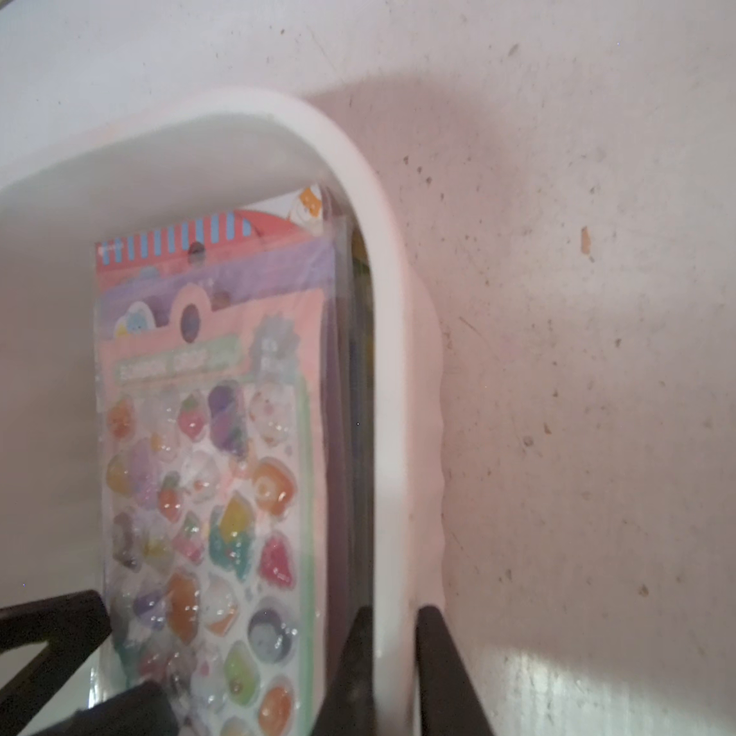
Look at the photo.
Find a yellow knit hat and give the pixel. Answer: No yellow knit hat in view, so I can't say.
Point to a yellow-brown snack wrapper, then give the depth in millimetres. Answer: No yellow-brown snack wrapper in view, so I can't say.
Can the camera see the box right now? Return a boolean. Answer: True
